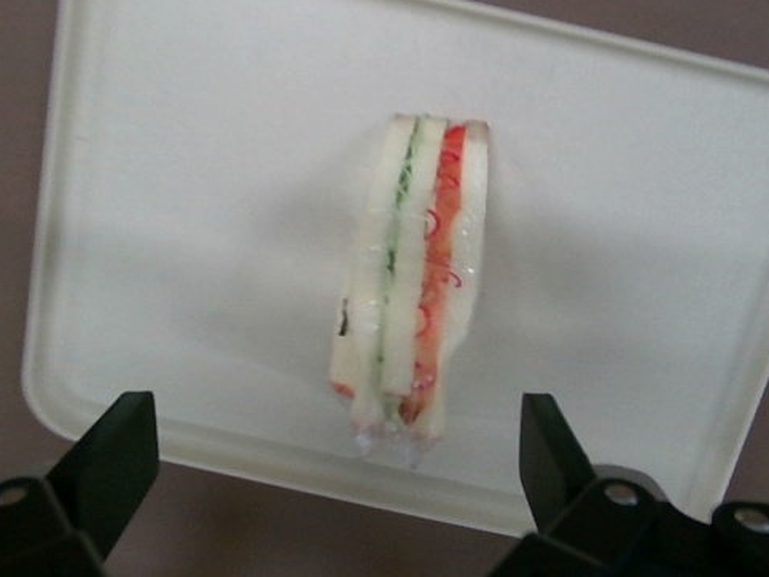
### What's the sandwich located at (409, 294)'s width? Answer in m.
0.053 m

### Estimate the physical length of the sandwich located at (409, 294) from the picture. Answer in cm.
14.4 cm

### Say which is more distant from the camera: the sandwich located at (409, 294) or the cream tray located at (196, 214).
the cream tray

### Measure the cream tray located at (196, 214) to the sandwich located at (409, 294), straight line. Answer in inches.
5.4 in

